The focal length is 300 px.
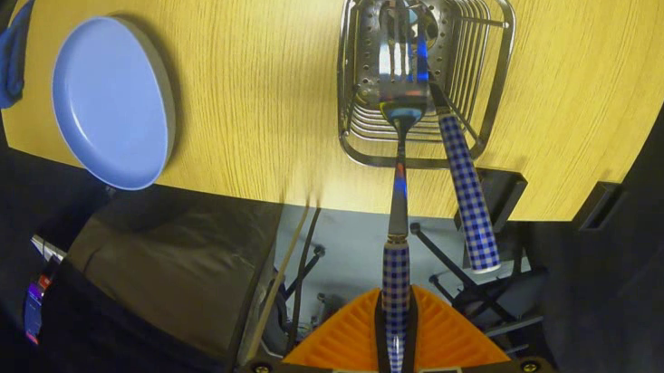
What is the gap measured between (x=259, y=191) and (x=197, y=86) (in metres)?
0.140

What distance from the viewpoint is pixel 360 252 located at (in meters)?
1.480

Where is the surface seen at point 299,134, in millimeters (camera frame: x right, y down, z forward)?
(-31, -53, 264)

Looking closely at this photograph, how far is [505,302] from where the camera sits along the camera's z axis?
0.896m

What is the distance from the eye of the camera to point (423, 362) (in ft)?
0.251

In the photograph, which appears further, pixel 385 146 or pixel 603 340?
pixel 603 340

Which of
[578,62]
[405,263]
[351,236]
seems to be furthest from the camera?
[351,236]

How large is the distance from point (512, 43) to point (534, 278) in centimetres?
103.1

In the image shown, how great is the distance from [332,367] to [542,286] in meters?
1.150

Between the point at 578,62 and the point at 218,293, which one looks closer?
the point at 578,62

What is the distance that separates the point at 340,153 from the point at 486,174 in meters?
0.147

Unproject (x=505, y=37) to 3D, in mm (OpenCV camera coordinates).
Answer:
(130, -138, 178)

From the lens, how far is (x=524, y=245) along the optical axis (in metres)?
1.079

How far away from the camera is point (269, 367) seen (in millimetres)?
75

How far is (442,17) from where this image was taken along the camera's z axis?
0.576 ft

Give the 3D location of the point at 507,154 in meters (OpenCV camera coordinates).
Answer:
(0.169, -0.036, 0.251)

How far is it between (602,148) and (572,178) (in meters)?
0.056

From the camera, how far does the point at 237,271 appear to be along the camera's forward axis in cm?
43.5

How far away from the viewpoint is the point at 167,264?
363mm

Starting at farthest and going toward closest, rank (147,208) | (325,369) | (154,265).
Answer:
(147,208), (154,265), (325,369)

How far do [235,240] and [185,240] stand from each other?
8.8cm

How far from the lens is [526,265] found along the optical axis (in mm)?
1117
